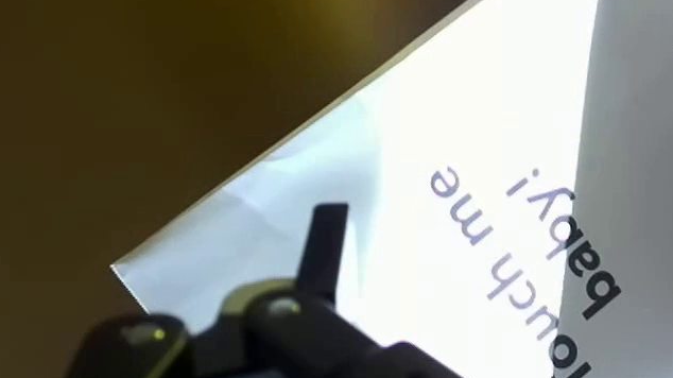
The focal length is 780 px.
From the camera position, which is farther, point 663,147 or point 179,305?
point 663,147

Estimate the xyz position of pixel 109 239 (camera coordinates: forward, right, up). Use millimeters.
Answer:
(344, -95, -21)

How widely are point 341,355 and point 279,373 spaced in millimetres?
11

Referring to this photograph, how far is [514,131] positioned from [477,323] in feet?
0.298

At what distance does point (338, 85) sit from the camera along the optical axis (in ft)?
1.178

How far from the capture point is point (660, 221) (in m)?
0.374

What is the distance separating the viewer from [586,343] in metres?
0.369

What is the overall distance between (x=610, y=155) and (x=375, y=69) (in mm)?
121

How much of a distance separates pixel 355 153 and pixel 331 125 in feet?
0.052

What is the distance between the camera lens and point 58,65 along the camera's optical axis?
34.2 centimetres

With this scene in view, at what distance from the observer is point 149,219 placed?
1.129ft

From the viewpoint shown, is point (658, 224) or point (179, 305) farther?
point (658, 224)

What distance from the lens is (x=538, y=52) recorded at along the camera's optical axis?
354 millimetres

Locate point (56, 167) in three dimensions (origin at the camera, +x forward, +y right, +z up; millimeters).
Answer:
(342, -116, 10)

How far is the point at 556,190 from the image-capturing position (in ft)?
1.184

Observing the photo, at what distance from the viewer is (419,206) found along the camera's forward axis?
348 mm

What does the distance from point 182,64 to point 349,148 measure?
83 millimetres

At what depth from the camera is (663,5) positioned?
1.201 ft

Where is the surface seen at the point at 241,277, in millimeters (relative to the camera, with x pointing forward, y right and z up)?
(334, -39, -37)

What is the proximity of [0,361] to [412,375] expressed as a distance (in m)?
0.296
